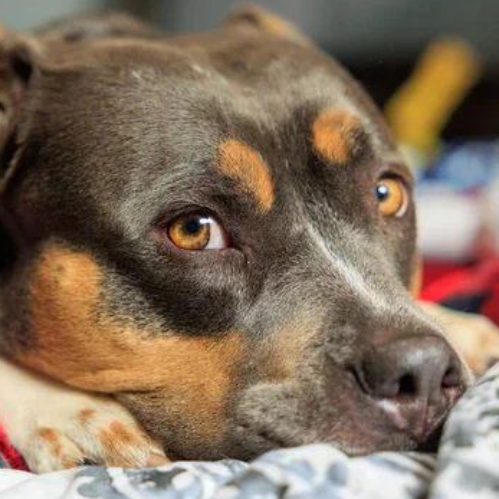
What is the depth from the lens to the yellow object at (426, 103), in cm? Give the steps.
Edge pixels: (467, 42), (404, 156)
True size across the line of sight ≈ 10.3 cm
Size in the image = √((467 - 404)² + (156 - 42)²) = 130 px
Focal length ≈ 1280 px
Depth = focal length × true size / size in the image = 1280 × 10.3 / 130 = 101.4 cm
